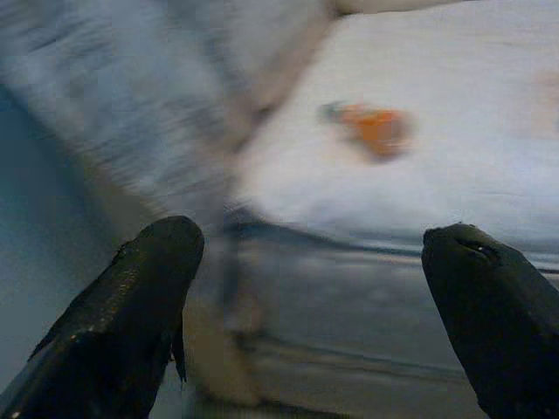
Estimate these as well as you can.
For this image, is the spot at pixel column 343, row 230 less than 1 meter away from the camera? yes
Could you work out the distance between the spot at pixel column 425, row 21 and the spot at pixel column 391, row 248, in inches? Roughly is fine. Between the spot at pixel column 425, row 21 and the spot at pixel column 391, row 248, the distance is 30 inches.
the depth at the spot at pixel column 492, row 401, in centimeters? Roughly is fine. From where the picture was taken, the spot at pixel column 492, row 401 is about 7 centimeters away.
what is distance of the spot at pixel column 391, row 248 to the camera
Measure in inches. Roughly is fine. The depth of the spot at pixel column 391, row 248 is 19 inches.
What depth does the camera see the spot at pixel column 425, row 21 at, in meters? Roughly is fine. In camera coordinates, the spot at pixel column 425, row 21 has a depth of 0.95 meters.
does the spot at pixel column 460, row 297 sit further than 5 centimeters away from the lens yes
